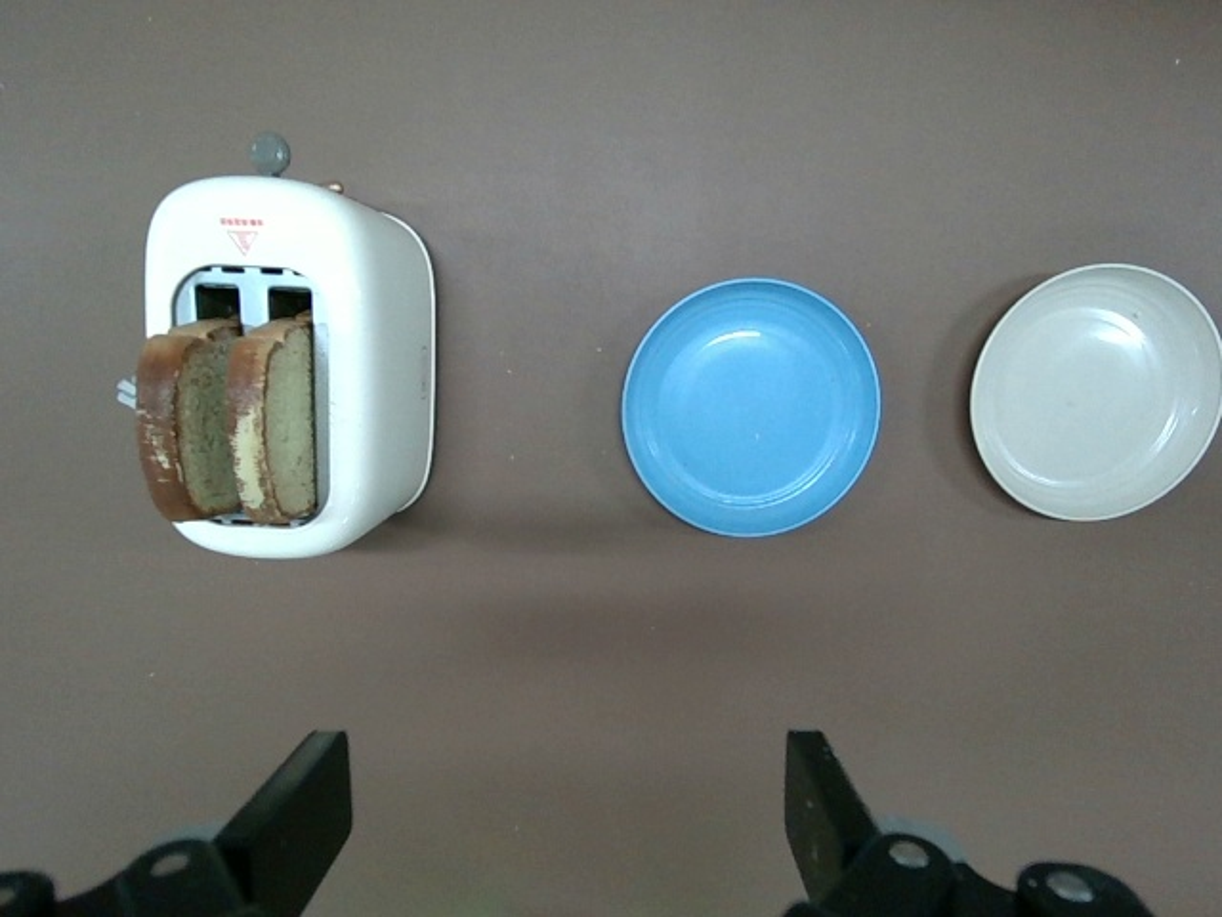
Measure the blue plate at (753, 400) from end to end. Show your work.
Real size ≈ 19.8 cm
Edge pixels: (751, 279), (751, 535)
Apparent size = 535 - 279 = 256 px
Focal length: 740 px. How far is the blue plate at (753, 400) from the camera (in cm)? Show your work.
Depth = focal length * real size / apparent size = 740 * 19.8 / 256 = 57.2 cm
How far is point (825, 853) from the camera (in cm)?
12.0
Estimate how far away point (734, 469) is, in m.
0.591
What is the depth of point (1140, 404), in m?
0.582
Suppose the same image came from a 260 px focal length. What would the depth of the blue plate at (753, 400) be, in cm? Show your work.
Depth = focal length * real size / apparent size = 260 * 19.8 / 256 = 20.1 cm
